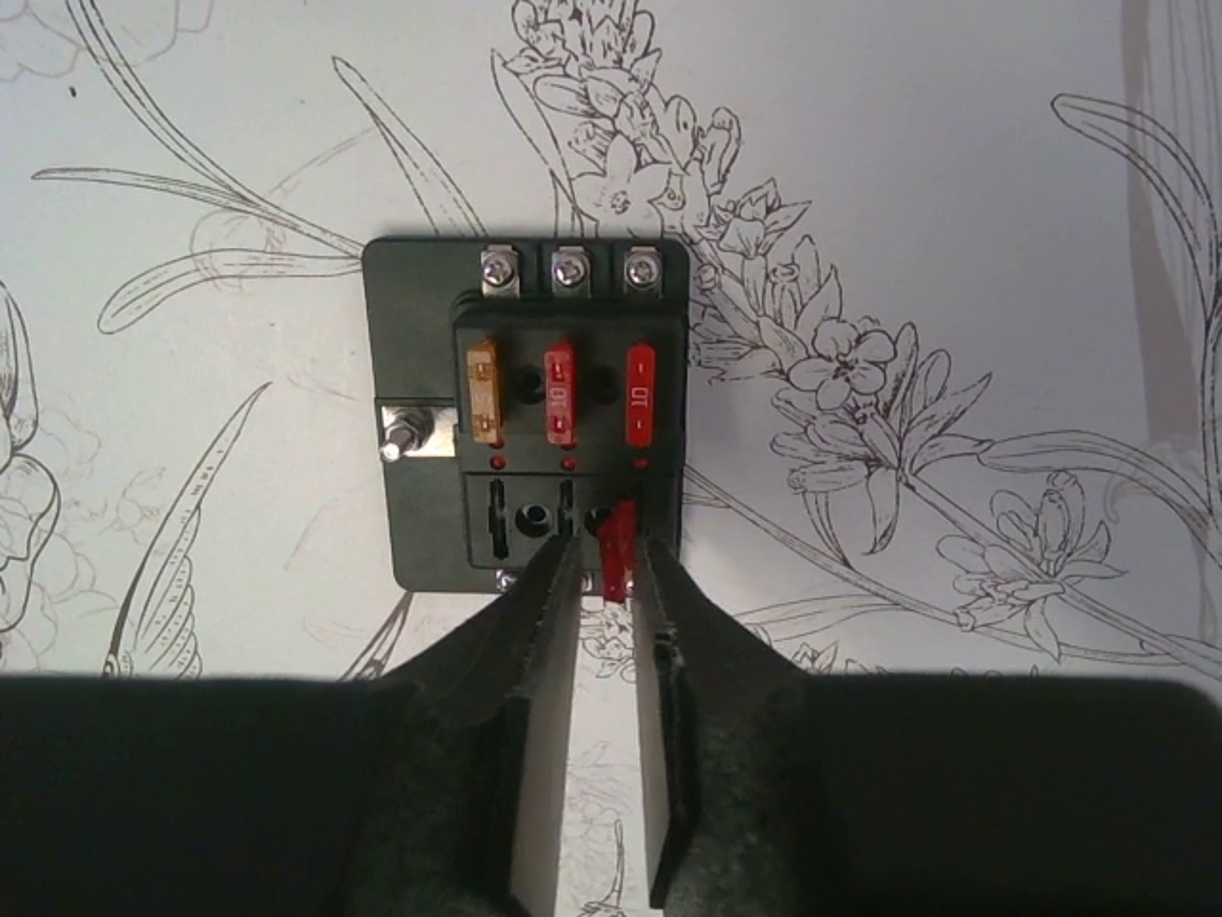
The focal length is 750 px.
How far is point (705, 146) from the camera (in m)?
0.156
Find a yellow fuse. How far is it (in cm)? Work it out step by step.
Position in the image: (482, 358)
Opposite edges: (480, 345), (488, 444)
Size in the image = sqrt((488 - 480)**2 + (444 - 345)**2) = 99 px
Physical size ~ 2.1 cm
Distance from the camera = focal length * physical size / size in the image = 750 * 2.1 / 99 = 15.9 cm
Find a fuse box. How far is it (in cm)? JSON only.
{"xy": [531, 354], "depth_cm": 15.7}
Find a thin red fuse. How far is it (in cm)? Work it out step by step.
Position in the image: (642, 362)
Opposite edges: (641, 342), (641, 446)
Size in the image = 446 - 342 = 104 px
Physical size ~ 2.2 cm
Distance from the camera = focal length * physical size / size in the image = 750 * 2.2 / 104 = 15.9 cm
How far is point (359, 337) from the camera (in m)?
0.172
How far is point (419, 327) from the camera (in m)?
0.167
